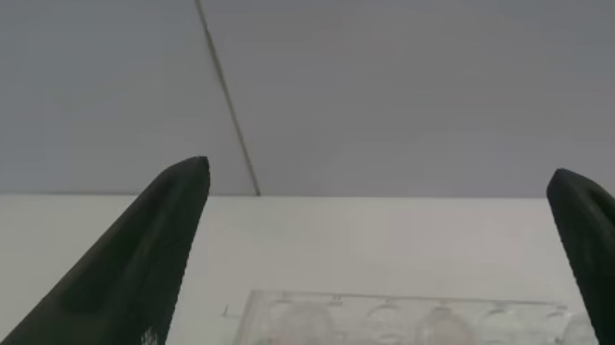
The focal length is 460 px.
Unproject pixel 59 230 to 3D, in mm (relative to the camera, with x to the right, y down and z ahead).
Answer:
(-279, 66, 535)

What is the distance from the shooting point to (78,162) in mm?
540

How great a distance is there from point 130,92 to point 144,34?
0.224 ft

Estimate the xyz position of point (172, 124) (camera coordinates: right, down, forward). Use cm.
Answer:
(-13.5, -4.8, 47.9)

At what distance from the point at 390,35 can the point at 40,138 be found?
0.399 m

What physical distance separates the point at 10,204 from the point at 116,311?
0.613 metres

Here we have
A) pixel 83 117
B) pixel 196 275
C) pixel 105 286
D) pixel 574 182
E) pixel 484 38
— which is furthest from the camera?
pixel 83 117

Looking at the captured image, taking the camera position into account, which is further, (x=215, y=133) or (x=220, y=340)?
(x=215, y=133)

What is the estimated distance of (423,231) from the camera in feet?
1.447

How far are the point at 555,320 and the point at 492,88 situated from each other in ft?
0.648

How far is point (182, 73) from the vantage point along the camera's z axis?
43.8 centimetres

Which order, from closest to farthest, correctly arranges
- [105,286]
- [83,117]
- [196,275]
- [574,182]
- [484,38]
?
[105,286] → [574,182] → [484,38] → [196,275] → [83,117]

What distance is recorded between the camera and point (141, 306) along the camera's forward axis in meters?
0.082

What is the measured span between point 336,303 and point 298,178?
15.1cm

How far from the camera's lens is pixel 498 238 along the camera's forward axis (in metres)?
0.419

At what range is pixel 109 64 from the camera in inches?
17.59

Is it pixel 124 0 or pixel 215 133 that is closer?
pixel 124 0

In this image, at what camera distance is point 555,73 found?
365mm

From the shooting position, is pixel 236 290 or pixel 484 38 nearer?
pixel 484 38

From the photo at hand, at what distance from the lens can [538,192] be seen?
0.441m

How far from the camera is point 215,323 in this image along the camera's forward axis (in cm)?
40.0

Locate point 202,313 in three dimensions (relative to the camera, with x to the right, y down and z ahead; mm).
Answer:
(-93, 127, 411)

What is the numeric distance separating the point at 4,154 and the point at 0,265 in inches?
5.18
